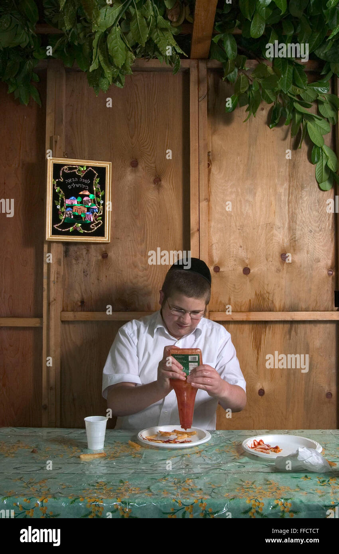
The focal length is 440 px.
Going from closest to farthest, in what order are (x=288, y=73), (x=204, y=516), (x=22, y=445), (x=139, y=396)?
1. (x=204, y=516)
2. (x=22, y=445)
3. (x=139, y=396)
4. (x=288, y=73)

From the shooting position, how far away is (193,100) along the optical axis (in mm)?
2619

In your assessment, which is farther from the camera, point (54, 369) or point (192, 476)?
point (54, 369)

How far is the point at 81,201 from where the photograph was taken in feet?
8.50

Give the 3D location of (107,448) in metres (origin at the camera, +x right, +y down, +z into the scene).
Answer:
(-0.22, 0.62, 1.58)

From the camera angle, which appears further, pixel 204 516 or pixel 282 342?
pixel 282 342

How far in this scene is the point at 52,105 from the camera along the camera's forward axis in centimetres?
260

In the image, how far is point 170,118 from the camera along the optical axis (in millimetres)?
2678

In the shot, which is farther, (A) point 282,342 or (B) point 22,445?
(A) point 282,342

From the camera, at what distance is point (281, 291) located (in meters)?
2.66

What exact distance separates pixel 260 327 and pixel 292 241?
56 centimetres

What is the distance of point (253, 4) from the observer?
206 cm

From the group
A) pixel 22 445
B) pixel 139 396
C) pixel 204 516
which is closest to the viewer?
pixel 204 516

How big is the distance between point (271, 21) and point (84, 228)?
1.51 m

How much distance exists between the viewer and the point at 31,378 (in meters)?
2.62

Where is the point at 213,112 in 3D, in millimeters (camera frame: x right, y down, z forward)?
(271, -1000, 2672)

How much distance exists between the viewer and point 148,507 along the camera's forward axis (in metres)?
1.14

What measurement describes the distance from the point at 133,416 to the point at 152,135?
5.34 ft

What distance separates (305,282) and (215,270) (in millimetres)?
557

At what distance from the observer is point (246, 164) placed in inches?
105

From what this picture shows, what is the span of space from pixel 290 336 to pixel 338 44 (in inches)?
66.9

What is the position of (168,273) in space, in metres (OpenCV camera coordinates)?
(0.00, -0.02, 2.20)
